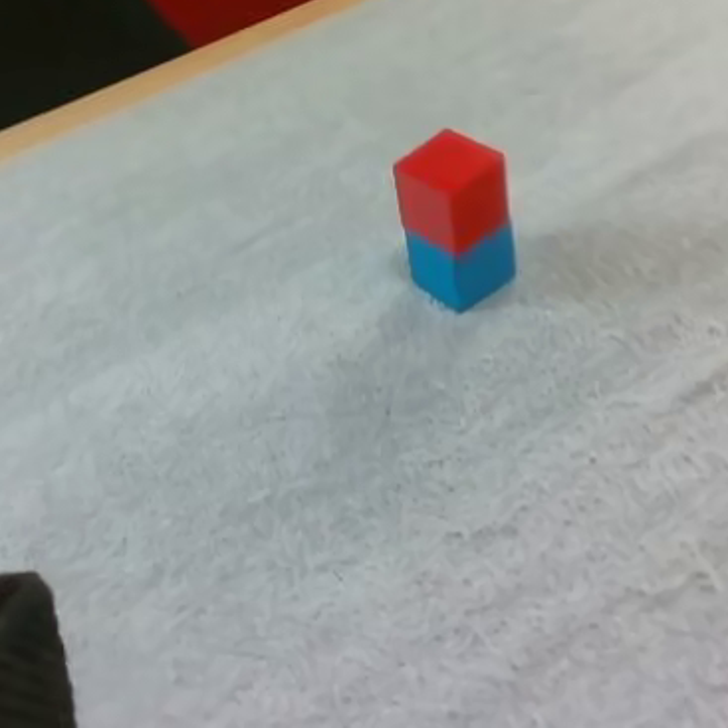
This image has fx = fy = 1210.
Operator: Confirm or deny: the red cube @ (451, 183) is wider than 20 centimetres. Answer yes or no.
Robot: no
